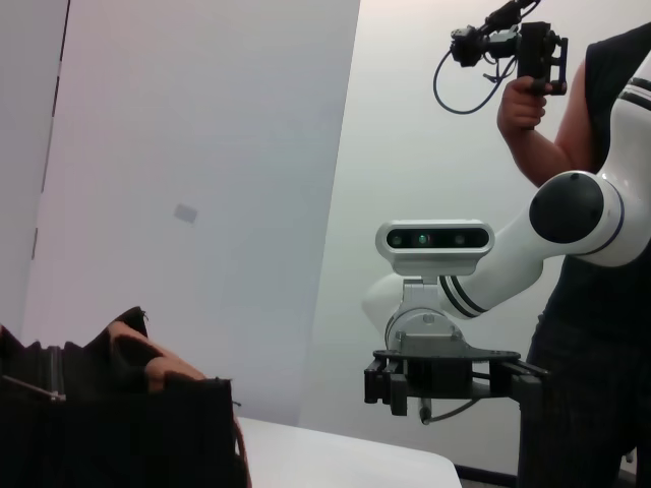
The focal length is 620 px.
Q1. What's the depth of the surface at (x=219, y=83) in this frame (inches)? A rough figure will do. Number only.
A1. 35

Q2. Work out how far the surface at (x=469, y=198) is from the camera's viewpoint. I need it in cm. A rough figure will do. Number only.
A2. 202

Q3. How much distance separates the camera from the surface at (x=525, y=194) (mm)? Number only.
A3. 2034

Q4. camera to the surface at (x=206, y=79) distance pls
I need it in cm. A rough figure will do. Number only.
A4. 88

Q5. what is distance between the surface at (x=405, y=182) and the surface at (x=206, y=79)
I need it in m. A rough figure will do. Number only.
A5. 1.22

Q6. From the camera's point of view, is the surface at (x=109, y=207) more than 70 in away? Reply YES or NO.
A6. NO

